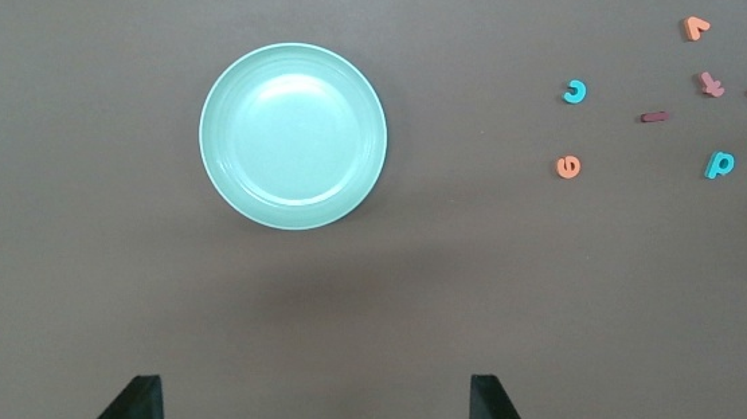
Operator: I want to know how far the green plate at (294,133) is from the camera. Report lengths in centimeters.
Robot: The camera is separated from the green plate at (294,133) by 56.8 centimeters.
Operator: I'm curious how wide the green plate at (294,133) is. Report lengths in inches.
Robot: The physical width of the green plate at (294,133) comes out to 7.7 inches.
